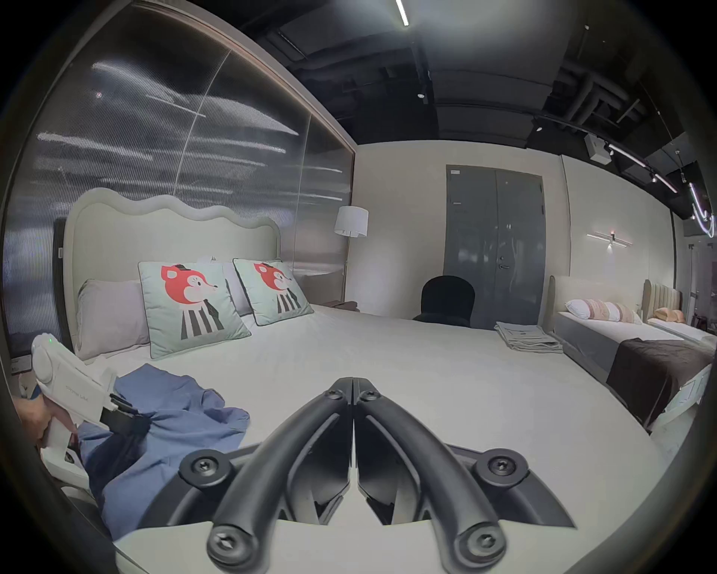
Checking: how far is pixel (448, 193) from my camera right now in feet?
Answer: 8.2 ft
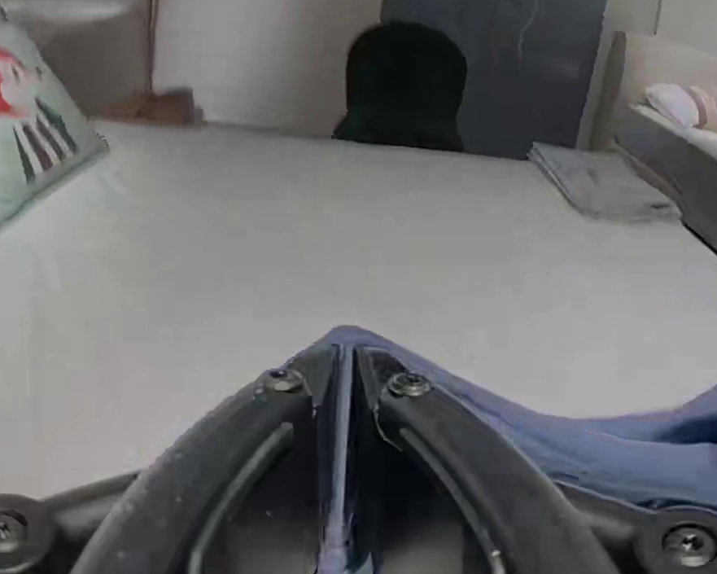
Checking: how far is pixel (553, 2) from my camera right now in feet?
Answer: 7.4 ft
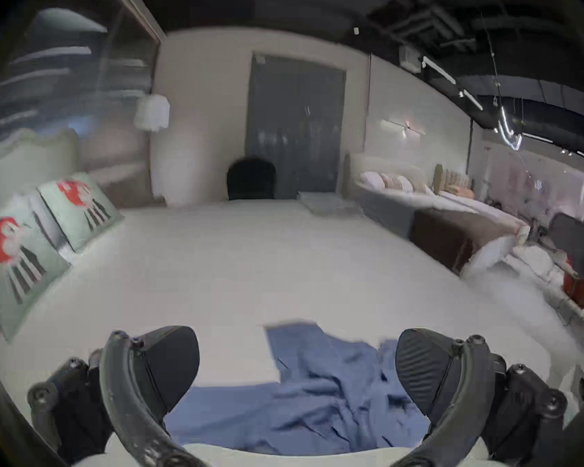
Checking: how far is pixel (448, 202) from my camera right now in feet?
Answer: 7.3 ft
